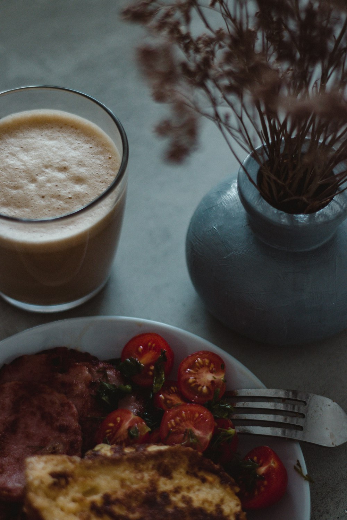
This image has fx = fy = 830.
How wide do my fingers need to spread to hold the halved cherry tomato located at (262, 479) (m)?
0.028 m

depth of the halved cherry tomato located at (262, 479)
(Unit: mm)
375 mm

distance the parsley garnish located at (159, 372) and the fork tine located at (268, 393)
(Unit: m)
0.053 m

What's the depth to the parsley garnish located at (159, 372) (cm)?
40.3 cm

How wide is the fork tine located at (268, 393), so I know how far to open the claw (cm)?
0.4 cm

